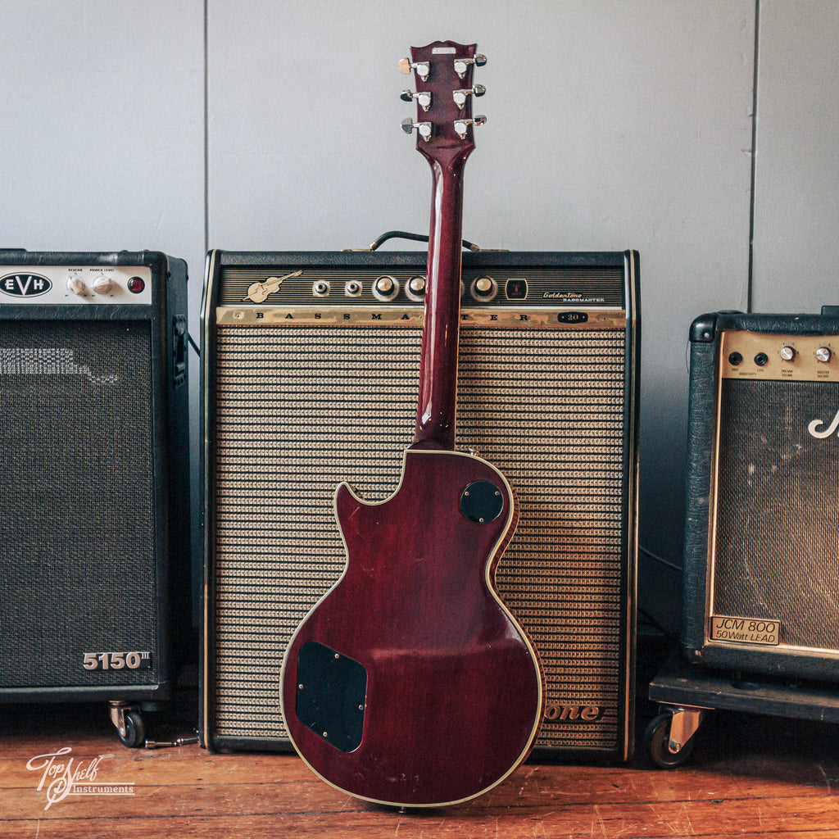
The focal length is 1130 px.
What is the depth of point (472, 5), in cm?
187.8
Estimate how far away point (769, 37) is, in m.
1.859
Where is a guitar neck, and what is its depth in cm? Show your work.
Pixel: (446, 225)
Opposite edges: (436, 447), (446, 41)
Apparent size = √((446 − 436)² + (447 − 41)²) = 406 px
Actual size ≈ 54.5 cm
Depth = focal length × actual size / apparent size = 1130 × 54.5 / 406 = 151.7 cm
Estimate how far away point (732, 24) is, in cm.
185.9
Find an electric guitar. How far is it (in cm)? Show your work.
Pixel: (422, 558)
Opposite edges: (405, 804), (451, 41)
Apparent size = √((451 − 405)² + (804 − 41)²) = 764 px
Actual size ≈ 96.6 cm
Depth = focal length × actual size / apparent size = 1130 × 96.6 / 764 = 142.9 cm
